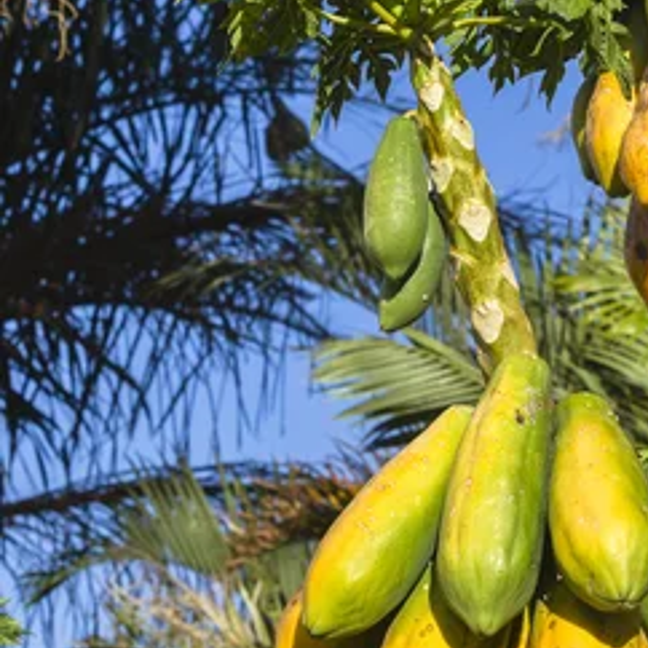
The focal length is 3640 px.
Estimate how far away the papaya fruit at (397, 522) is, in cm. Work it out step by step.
Endpoints: (472, 408), (313, 636)
Real size ~ 24.8 cm
Size in pixels = sqrt((472 - 313)**2 + (636 - 408)**2) = 278 px
Distance = focal length * real size / size in pixels = 3640 * 24.8 / 278 = 324.7 cm
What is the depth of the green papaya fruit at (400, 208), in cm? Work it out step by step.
Endpoints: (396, 115), (396, 281)
Real size ~ 15.3 cm
Size in pixels = 281 - 115 = 166 px
Distance = focal length * real size / size in pixels = 3640 * 15.3 / 166 = 335.5 cm
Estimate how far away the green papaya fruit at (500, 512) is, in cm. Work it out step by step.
Endpoints: (521, 351), (477, 635)
Real size ~ 25.2 cm
Size in pixels = sqrt((521 - 477)**2 + (635 - 351)**2) = 287 px
Distance = focal length * real size / size in pixels = 3640 * 25.2 / 287 = 319.6 cm
